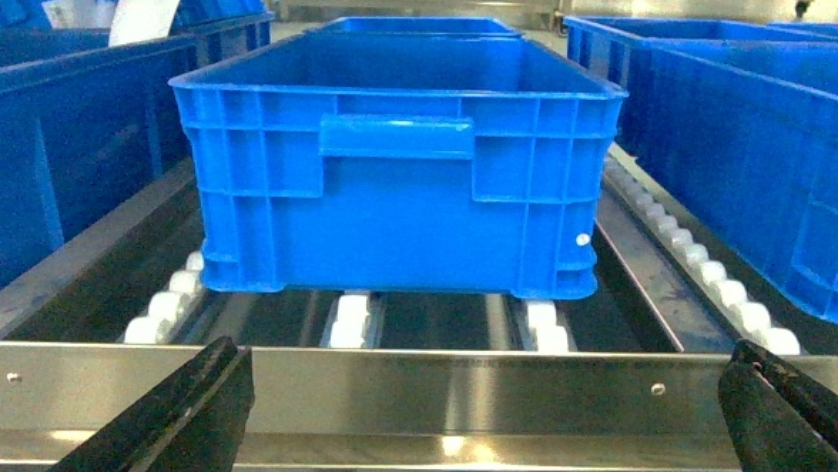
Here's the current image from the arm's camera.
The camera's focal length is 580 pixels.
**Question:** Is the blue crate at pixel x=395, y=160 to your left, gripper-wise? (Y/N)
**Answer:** Y

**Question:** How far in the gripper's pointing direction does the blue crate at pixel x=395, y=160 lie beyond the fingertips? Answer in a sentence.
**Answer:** The remaining forward travel before the fingers are even with the blue crate at pixel x=395, y=160 is 28.9 cm.

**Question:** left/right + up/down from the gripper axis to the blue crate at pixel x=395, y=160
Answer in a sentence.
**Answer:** The in-plane displacement from the gripper axis to the blue crate at pixel x=395, y=160 amounts to 3.7 cm to the left and 10.6 cm down.

